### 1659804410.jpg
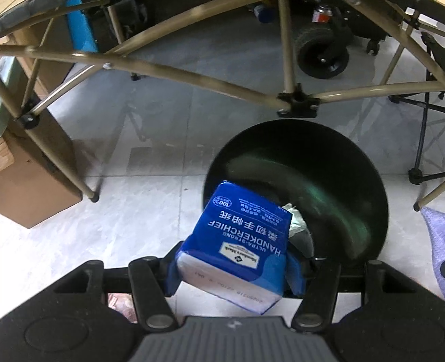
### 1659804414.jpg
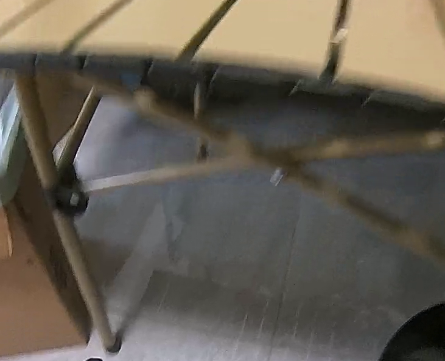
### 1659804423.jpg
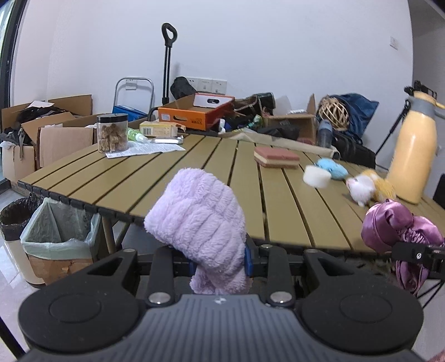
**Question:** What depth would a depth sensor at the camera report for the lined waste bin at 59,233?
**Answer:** It's roughly 528 mm from the lens.

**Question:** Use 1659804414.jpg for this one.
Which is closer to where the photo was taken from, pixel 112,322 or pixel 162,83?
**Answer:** Pixel 162,83 is nearer.

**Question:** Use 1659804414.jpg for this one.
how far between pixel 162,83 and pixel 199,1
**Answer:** Roughly 77 mm in a straight line.

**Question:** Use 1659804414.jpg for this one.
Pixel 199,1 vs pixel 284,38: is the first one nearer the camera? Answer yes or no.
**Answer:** No

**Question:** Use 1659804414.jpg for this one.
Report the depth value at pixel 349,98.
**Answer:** That's 173 mm.

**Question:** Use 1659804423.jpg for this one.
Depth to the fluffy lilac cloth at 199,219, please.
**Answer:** It's 106 mm away.

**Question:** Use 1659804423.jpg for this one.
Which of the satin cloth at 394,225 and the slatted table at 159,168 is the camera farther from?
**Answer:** The slatted table is further away.

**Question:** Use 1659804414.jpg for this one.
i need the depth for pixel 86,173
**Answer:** 905 mm from the camera.

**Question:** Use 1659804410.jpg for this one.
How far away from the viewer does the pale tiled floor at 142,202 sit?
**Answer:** Roughly 576 mm from the viewpoint.

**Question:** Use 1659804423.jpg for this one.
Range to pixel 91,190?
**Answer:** Roughly 292 mm from the viewpoint.

